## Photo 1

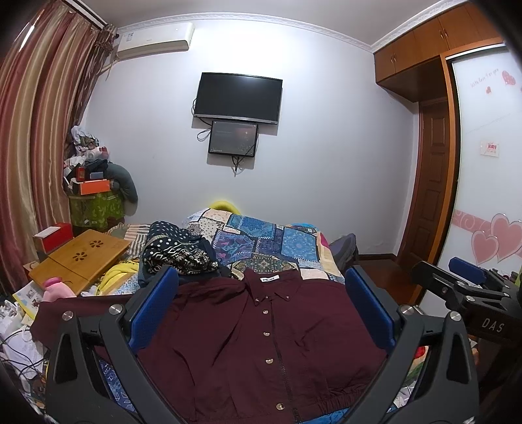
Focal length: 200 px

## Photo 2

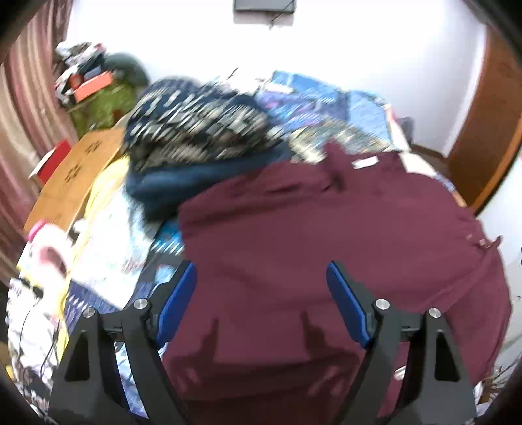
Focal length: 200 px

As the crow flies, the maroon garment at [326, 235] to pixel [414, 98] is 188cm.
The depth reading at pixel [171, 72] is 115cm.
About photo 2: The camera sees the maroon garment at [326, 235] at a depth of 23cm.
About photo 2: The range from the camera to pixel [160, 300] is 7cm.
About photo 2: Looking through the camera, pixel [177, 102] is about 20cm away.
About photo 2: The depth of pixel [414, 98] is 117cm.
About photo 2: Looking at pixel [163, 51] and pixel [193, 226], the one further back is pixel [163, 51].
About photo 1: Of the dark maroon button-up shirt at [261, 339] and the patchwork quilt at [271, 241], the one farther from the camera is the patchwork quilt.
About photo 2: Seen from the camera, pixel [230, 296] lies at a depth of 19cm.
